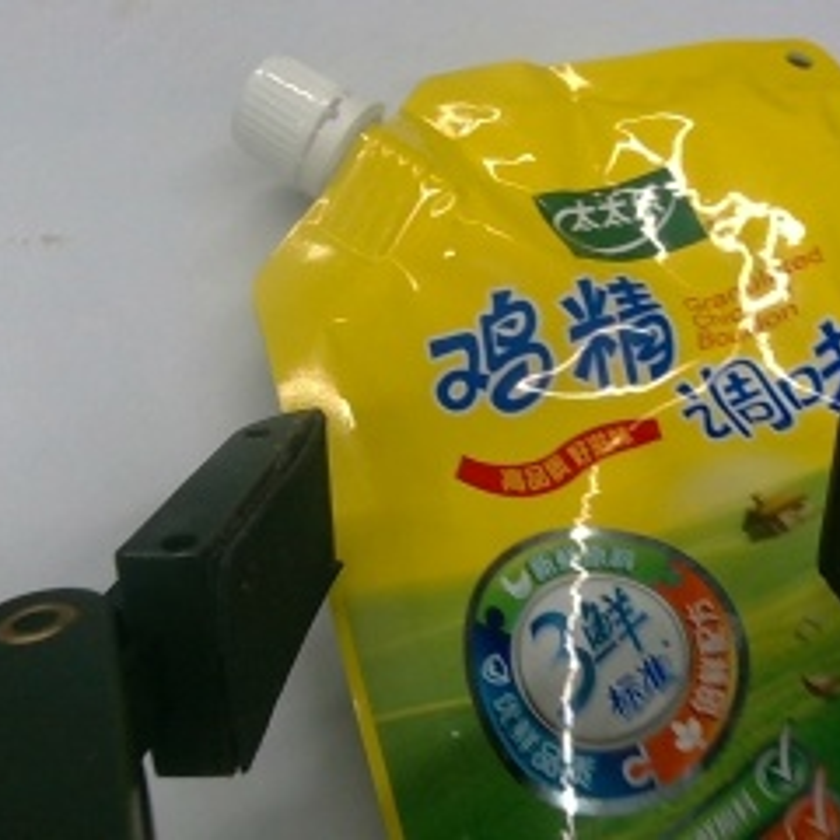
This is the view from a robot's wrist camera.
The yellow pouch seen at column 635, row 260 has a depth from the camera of 5.9 in.
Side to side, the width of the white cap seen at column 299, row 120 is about 0.9 in.
